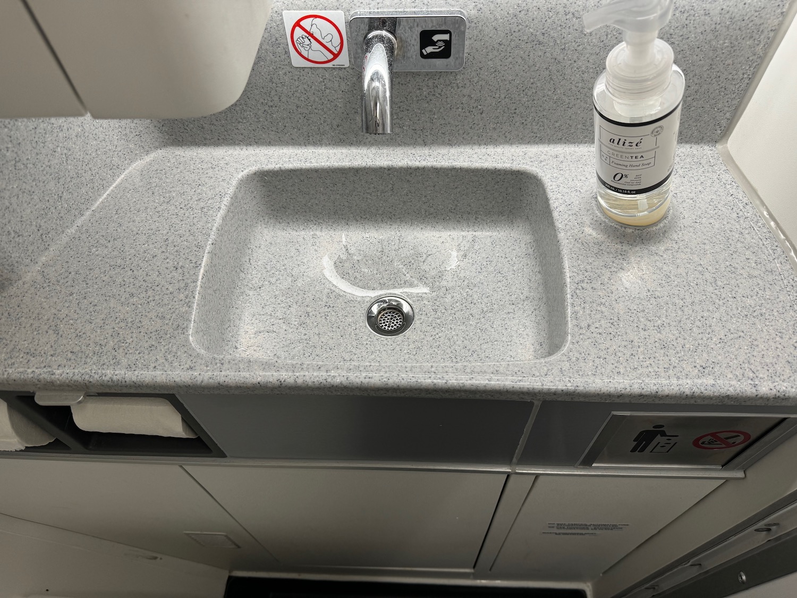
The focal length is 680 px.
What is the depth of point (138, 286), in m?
0.56
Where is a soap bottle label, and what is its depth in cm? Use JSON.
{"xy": [635, 152], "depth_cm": 50.8}
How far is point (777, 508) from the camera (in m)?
0.54
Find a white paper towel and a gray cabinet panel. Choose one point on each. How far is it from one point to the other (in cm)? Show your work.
White paper towel: at (130, 415), depth ≈ 54.8 cm
Gray cabinet panel: at (362, 426), depth ≈ 56.4 cm
Gap across the image ≈ 18.6 cm
Depth gap = 56.4 − 54.8 = 1.6 cm
Straight-line distance = √(gap across the image² + depth gap²) = √(18.6² + 1.6²) = 18.7 cm
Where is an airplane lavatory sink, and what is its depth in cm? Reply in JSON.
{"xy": [376, 252], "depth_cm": 68.9}
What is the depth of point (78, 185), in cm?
61.3
